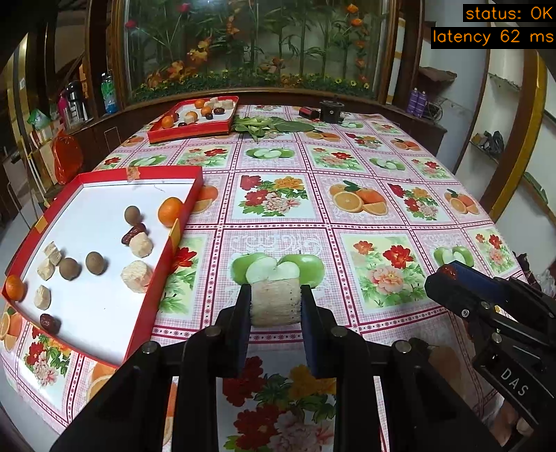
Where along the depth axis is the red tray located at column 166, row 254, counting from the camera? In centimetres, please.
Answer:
About 17.7 centimeters.
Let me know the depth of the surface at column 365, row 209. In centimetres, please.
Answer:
About 27.3 centimeters.
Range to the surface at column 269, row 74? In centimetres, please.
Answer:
About 107.8 centimeters.
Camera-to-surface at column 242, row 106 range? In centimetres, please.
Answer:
About 60.7 centimeters.
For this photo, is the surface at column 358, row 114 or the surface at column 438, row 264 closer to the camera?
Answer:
The surface at column 438, row 264.
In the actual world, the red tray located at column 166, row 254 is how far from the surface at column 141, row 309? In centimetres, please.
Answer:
About 6.2 centimeters.
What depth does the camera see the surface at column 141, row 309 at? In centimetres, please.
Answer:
About 12.8 centimeters.
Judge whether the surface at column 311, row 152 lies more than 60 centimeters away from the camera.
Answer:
Nope.
